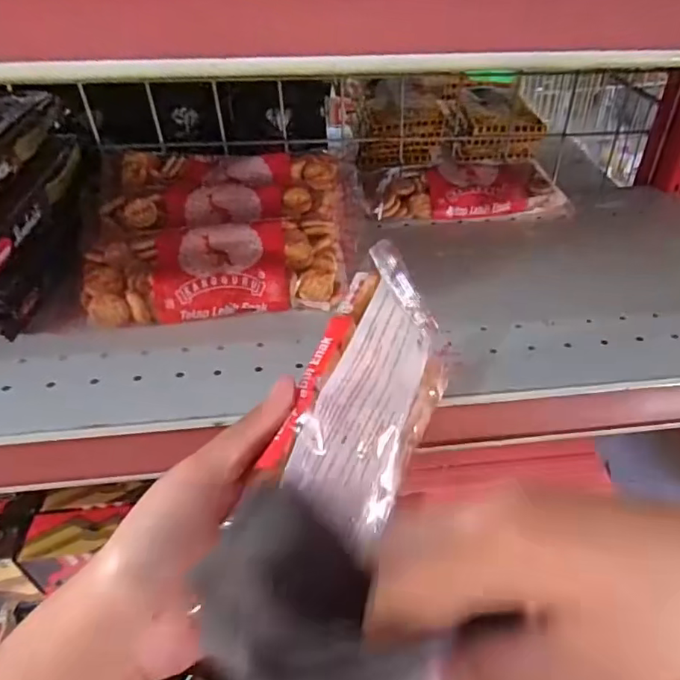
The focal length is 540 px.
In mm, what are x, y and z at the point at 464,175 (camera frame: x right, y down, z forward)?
(120, -155, 518)

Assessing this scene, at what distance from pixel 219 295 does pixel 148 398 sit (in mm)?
85

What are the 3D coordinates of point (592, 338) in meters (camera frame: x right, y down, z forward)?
(0.168, -0.001, 0.346)

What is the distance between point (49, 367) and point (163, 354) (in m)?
0.068

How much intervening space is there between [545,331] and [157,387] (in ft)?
0.825

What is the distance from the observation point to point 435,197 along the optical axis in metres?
0.492

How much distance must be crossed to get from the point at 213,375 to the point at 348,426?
124 mm

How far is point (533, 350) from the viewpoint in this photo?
34.3 centimetres

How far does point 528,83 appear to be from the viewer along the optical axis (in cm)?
90.9

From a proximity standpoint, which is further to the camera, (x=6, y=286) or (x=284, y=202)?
(x=284, y=202)

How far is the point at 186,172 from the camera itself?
1.523 feet

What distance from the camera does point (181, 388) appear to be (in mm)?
329

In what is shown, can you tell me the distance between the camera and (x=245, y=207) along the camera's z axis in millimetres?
427

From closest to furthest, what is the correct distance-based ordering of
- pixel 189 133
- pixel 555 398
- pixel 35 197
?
pixel 555 398 → pixel 35 197 → pixel 189 133

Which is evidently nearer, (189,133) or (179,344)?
(179,344)

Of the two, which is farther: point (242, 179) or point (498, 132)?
point (498, 132)

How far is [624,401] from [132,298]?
1.054ft

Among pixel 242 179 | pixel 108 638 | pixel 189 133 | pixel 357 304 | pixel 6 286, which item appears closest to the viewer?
pixel 108 638

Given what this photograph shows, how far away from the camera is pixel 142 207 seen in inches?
16.99

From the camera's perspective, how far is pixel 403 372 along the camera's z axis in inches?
10.58

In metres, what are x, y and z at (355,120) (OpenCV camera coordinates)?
(0.022, -0.273, 0.697)

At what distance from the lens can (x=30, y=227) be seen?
1.287 ft

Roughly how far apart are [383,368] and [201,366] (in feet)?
0.440
